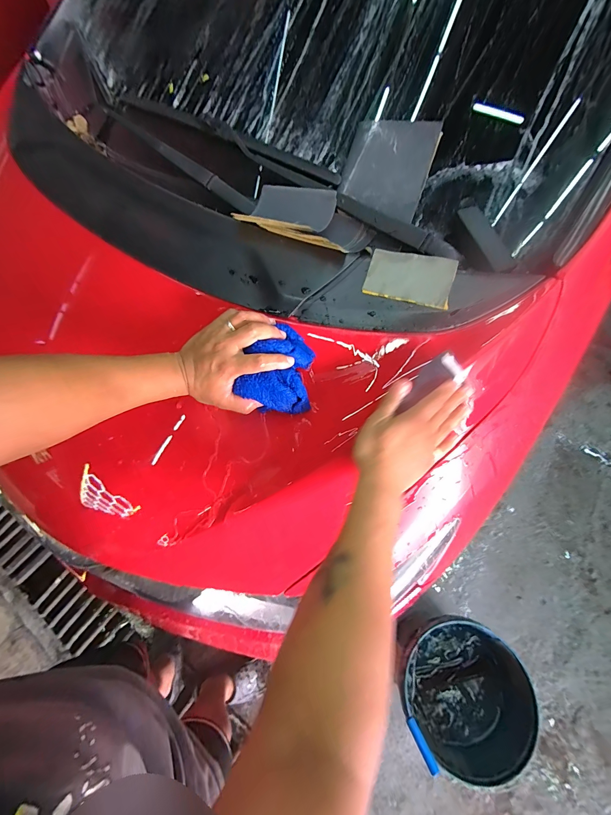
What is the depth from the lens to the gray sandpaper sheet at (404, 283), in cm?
44.7
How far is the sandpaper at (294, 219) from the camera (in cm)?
51.1
